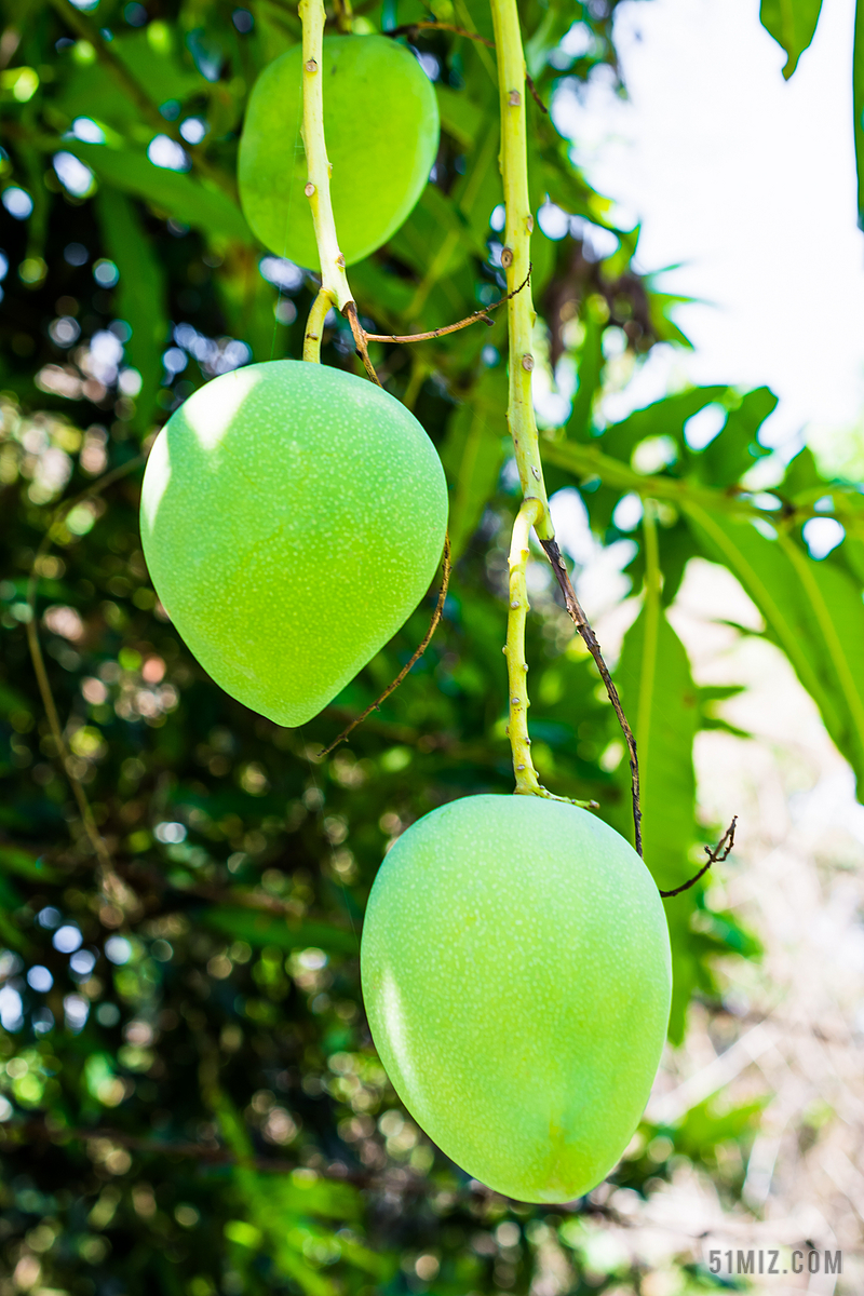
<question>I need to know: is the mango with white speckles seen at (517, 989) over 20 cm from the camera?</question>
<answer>Yes</answer>
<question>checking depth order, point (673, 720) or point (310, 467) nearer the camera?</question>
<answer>point (310, 467)</answer>
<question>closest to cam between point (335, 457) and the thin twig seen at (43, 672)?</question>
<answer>point (335, 457)</answer>
